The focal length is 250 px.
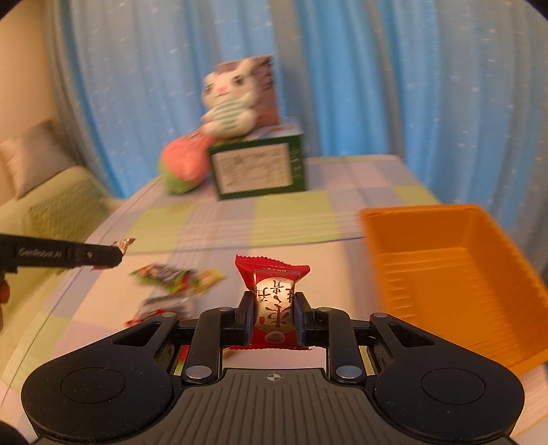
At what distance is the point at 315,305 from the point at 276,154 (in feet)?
1.055

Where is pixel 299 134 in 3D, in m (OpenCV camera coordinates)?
(0.051, -0.200, 0.474)

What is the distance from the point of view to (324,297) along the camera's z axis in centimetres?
31.0

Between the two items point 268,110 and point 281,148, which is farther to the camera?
point 268,110

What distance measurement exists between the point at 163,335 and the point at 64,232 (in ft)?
4.195

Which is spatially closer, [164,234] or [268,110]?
[164,234]

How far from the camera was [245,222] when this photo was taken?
18.68 inches

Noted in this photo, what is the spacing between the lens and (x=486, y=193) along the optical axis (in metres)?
0.659

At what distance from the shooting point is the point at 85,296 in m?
0.361

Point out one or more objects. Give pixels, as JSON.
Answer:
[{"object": "light green sofa", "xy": [45, 205]}, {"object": "plain cushion", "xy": [30, 160]}]

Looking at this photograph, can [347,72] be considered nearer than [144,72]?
Yes

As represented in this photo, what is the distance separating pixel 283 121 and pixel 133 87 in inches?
30.77

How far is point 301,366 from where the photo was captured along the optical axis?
0.785 feet

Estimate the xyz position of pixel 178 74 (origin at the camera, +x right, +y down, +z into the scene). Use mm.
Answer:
(-339, -584, 744)

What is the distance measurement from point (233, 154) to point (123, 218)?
332mm

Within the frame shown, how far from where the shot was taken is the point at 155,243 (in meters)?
0.462

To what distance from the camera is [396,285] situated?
299mm

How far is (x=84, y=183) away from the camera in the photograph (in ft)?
3.492
